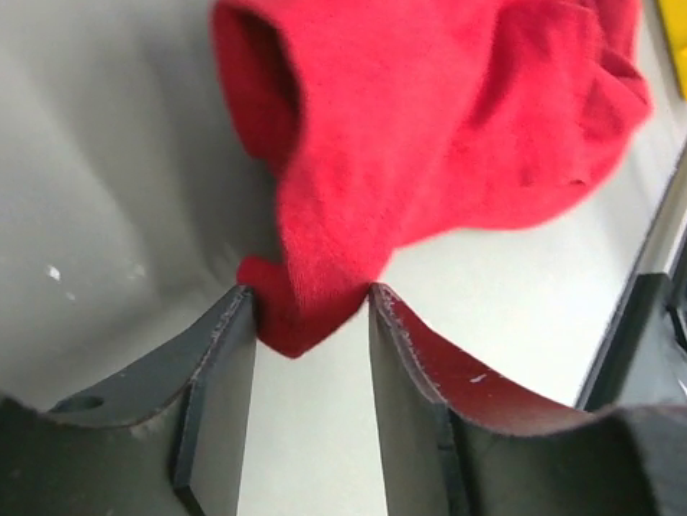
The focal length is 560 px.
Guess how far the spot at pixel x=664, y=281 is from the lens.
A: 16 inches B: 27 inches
A
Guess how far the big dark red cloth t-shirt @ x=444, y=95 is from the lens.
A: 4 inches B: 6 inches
B
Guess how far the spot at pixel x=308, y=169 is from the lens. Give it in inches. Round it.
5 inches
